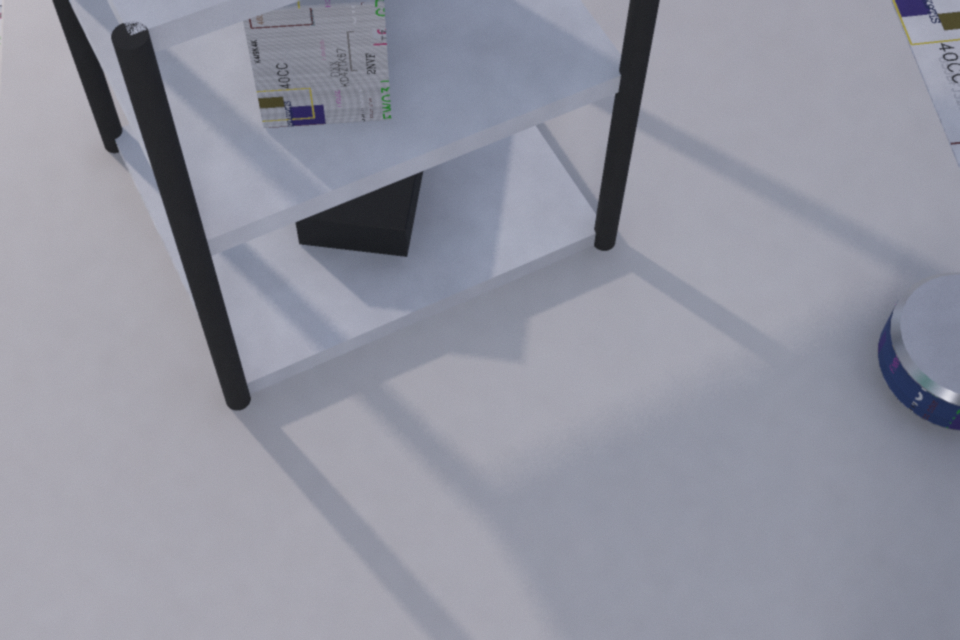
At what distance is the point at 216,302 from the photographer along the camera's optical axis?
25.30 inches

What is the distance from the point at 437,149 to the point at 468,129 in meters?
0.019

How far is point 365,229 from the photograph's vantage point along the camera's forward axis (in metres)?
0.753

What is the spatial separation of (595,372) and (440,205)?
0.446 ft

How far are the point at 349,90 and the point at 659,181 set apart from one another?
0.843 ft

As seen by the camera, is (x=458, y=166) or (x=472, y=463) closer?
(x=472, y=463)

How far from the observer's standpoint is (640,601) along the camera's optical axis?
684 millimetres

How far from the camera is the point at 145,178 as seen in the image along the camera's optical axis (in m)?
0.798

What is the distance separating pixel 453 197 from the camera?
795 mm

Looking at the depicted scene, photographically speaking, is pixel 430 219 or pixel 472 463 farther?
pixel 430 219

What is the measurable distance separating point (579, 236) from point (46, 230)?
0.312 metres

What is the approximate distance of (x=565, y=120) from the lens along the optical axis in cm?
84.2

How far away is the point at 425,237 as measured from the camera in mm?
780

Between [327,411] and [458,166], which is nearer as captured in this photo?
[327,411]

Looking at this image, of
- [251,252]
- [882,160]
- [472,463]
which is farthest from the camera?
[882,160]

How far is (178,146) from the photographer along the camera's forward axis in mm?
545

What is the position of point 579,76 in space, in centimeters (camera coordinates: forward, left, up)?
(66.4, -4.9, 11.9)

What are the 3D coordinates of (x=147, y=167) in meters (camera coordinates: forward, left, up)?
(0.802, 0.197, 0.090)

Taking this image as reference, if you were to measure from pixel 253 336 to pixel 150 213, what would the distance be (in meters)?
0.107

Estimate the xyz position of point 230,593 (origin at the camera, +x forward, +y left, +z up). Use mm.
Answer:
(683, 126, -138)

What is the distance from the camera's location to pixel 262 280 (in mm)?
763

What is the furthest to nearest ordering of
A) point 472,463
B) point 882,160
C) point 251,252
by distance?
point 882,160
point 251,252
point 472,463

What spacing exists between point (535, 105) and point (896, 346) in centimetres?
24.0
